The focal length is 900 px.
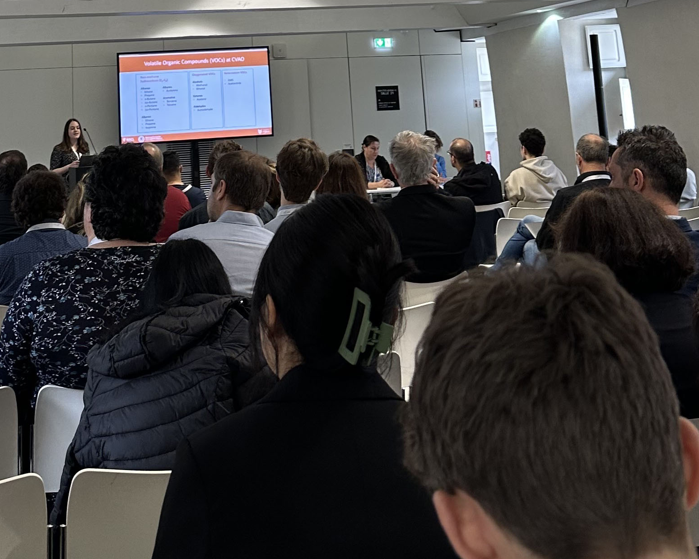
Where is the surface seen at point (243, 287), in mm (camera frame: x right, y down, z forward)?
(-360, 27, 3026)

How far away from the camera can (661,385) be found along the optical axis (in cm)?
65

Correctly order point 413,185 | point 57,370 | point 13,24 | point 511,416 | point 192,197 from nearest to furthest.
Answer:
point 511,416 < point 57,370 < point 413,185 < point 192,197 < point 13,24

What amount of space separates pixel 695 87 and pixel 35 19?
24.5 feet

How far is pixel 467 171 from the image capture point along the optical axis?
714 cm

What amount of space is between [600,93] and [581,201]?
9669 millimetres

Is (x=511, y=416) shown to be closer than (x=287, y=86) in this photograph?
Yes

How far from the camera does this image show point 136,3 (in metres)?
8.96

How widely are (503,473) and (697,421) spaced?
5.19 feet

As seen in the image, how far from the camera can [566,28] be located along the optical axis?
1175cm

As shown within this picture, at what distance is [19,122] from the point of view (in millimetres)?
11481

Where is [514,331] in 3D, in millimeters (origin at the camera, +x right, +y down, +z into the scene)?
(111, 35, 636)

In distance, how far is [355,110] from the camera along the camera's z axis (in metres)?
12.8

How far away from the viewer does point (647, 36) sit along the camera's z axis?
34.9 ft

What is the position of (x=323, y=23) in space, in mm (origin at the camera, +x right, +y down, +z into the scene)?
(-340, -3282, 11369)

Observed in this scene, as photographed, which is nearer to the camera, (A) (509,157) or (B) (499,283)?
(B) (499,283)

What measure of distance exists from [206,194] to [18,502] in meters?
5.28

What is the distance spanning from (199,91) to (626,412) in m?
11.2

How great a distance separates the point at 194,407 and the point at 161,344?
0.47 ft

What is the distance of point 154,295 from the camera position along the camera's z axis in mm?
1999

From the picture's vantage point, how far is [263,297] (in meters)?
1.38

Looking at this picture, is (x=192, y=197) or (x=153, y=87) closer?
(x=192, y=197)

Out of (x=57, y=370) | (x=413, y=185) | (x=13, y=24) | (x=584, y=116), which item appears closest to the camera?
(x=57, y=370)
